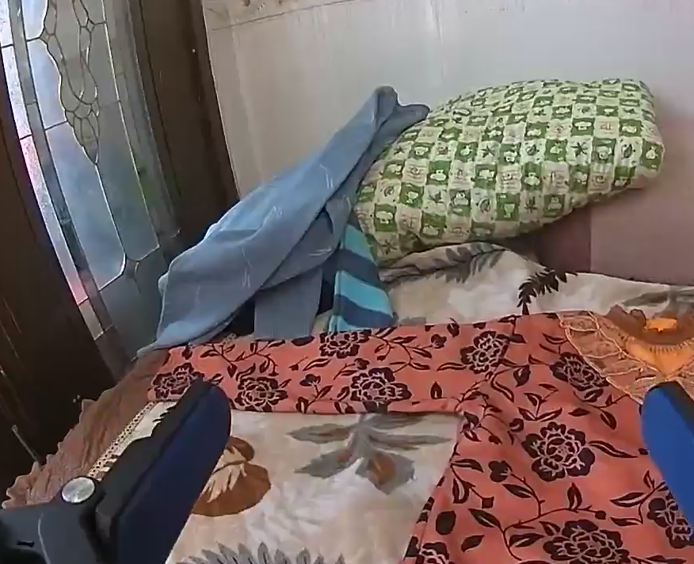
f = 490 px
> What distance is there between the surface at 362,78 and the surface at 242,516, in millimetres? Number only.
1077
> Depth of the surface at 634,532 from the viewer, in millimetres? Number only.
357
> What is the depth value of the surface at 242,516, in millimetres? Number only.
500
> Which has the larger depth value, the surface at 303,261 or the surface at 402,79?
surface at 402,79
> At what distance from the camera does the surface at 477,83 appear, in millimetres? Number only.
1066
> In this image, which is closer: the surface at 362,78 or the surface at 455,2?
surface at 455,2
